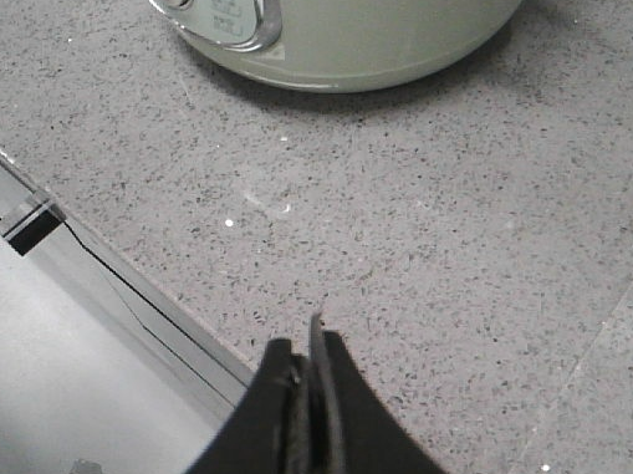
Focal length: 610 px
* **depth reading for pixel (240, 105) (meters):** 0.367
* **measured depth of the pot located at (374, 8) (meters):** 0.292
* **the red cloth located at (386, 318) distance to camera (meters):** not in the image
* **pixel (21, 116) depth (from camera) (meters):** 0.366
